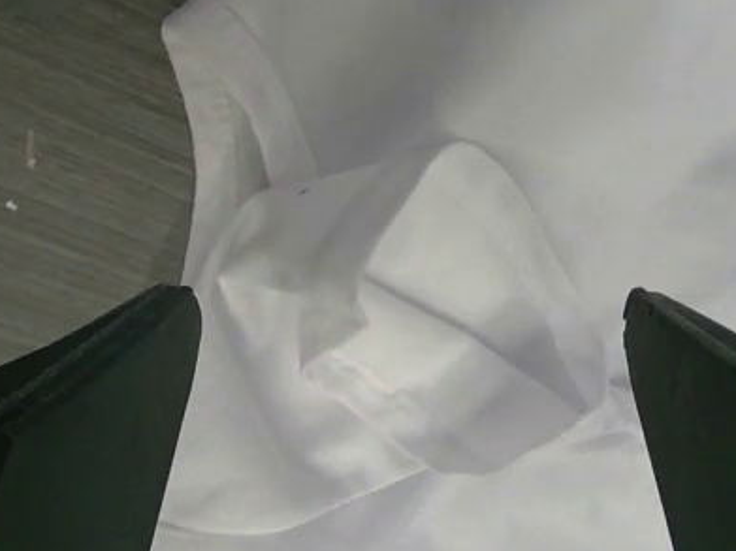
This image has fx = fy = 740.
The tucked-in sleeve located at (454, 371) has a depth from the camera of 255 millimeters.
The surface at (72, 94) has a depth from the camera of 210 millimeters.
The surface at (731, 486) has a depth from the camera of 99 millimeters.
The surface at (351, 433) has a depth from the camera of 259 millimeters.
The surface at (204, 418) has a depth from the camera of 249 millimeters.
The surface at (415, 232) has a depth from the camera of 232 millimeters.
